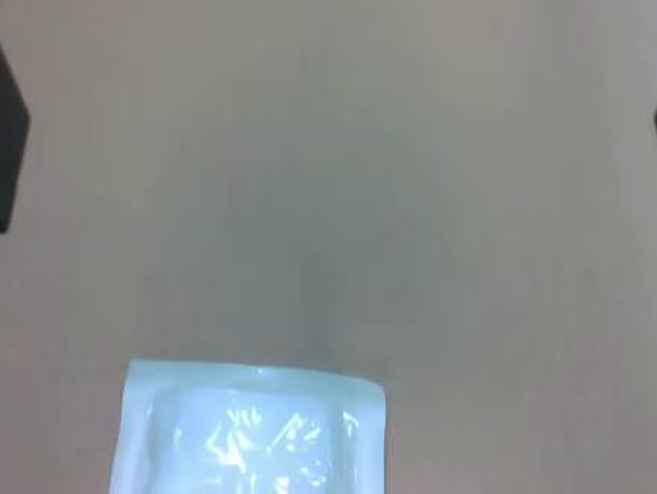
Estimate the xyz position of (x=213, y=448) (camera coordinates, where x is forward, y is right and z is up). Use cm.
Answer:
(22.0, -2.7, -4.7)

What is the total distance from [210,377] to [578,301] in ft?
0.386

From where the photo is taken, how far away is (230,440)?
221 millimetres

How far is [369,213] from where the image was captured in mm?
294

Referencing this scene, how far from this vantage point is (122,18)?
32.3 cm

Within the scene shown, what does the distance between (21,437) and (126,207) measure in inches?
2.96

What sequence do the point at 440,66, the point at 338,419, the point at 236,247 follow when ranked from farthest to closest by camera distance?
the point at 440,66, the point at 236,247, the point at 338,419

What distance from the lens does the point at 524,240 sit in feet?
0.969

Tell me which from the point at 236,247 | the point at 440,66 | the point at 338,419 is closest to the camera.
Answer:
the point at 338,419

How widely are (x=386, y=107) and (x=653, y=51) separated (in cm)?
10.7

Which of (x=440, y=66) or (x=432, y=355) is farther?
(x=440, y=66)

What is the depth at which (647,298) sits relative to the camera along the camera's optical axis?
0.952 feet

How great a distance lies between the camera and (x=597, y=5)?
353mm

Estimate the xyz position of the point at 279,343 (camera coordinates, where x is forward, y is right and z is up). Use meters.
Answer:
(0.267, -0.014, -0.028)

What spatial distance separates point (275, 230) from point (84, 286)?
0.059 meters

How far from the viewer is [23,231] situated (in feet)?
0.906

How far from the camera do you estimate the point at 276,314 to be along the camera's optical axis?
272mm

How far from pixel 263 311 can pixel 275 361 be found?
16mm

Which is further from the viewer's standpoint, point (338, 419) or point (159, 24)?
point (159, 24)

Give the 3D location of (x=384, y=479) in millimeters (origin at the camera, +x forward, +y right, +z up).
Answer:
(251, 15, -62)

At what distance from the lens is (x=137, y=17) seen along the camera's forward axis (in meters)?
0.324

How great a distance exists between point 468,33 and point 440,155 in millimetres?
58
